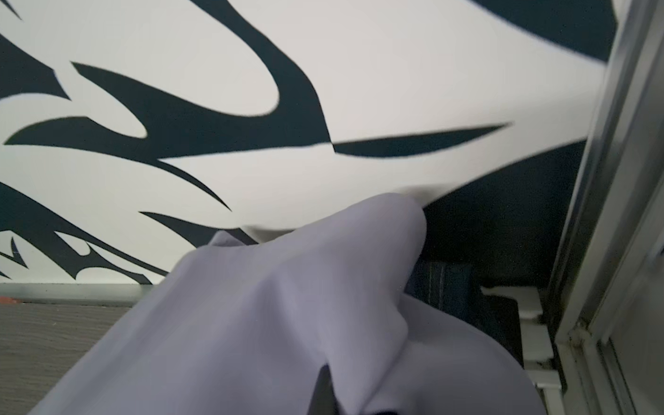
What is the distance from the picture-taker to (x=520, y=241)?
0.679ft

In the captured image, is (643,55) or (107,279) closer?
(643,55)

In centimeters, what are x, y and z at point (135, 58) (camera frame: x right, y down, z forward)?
(-11.3, -8.1, 19.4)

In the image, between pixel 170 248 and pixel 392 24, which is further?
pixel 170 248

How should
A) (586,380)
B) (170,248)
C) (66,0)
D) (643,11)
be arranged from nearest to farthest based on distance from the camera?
(643,11), (66,0), (586,380), (170,248)

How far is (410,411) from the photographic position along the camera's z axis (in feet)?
0.236

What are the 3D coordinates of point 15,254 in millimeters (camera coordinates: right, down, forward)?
(-377, 52, 417)

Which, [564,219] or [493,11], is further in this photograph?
[564,219]

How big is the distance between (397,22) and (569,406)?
23.9 cm

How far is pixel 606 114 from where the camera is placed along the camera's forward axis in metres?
0.140

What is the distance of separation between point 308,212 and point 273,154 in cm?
5.1

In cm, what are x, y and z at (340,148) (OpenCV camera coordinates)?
(0.6, -3.4, 19.8)

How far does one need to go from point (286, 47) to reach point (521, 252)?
0.197 metres

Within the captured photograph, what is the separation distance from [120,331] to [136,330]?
0.040 ft

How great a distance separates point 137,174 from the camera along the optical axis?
0.264 meters

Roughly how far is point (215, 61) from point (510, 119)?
16.3 cm

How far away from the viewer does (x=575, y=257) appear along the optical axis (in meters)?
0.189

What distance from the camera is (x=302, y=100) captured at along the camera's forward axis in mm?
183

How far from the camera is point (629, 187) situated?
143 mm

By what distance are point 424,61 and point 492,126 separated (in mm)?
50

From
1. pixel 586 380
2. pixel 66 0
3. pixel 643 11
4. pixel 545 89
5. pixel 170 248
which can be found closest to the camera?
pixel 643 11

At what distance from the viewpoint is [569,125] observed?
0.149 meters

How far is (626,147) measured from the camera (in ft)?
0.447
